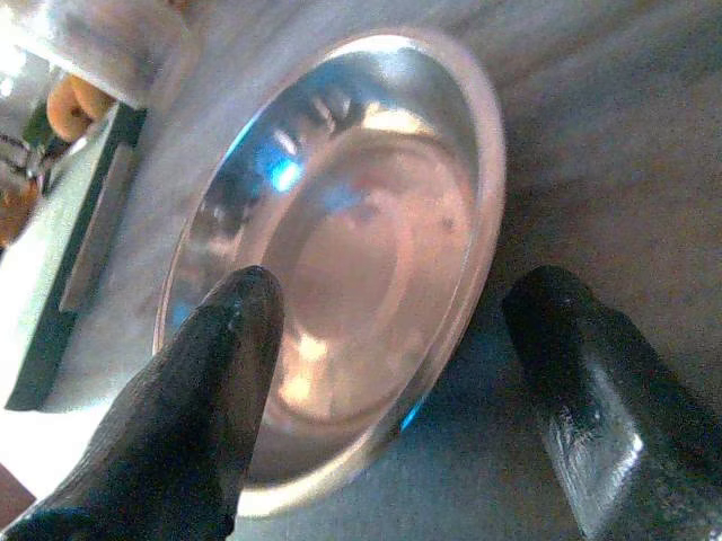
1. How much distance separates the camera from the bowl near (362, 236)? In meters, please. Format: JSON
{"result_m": 0.157}
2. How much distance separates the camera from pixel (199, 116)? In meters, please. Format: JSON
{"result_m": 0.306}
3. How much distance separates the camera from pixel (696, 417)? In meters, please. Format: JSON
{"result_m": 0.058}
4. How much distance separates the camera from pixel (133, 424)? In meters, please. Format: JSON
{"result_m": 0.057}
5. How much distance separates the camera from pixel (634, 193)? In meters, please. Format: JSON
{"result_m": 0.093}
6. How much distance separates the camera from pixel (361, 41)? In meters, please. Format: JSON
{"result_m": 0.138}
